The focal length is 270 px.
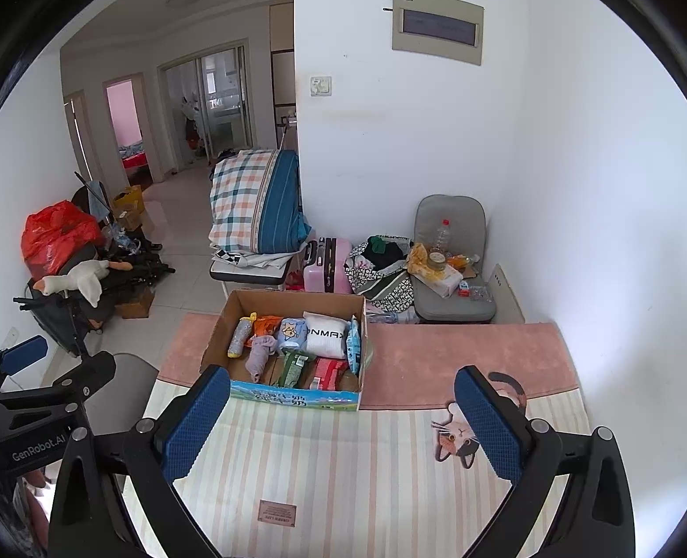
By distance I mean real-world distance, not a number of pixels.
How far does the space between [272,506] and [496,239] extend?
1.39 metres

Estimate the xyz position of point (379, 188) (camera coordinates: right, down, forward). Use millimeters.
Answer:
(172, -433, 1247)

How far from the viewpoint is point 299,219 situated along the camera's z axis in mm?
1321

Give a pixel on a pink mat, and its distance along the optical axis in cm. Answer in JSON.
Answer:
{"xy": [467, 355], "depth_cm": 64.5}

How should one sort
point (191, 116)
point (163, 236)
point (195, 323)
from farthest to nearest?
point (191, 116)
point (163, 236)
point (195, 323)

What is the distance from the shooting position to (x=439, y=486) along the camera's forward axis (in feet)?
1.34

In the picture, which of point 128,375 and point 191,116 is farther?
point 191,116

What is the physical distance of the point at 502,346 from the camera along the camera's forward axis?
0.66 m

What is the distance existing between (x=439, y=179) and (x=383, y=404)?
104.5 centimetres

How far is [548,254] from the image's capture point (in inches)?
30.86

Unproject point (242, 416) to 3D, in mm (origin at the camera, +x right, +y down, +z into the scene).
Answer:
(-225, 303, 521)

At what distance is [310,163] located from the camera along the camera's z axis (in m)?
1.19

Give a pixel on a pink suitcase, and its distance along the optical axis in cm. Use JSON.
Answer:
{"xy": [328, 263], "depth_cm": 126.2}

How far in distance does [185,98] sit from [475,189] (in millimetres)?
4884

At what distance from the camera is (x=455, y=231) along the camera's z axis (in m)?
1.26

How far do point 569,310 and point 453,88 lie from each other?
0.97 meters

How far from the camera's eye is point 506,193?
1.08 m

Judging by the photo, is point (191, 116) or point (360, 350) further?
point (191, 116)

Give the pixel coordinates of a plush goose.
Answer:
(75, 276)

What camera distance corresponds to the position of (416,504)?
38.1 cm
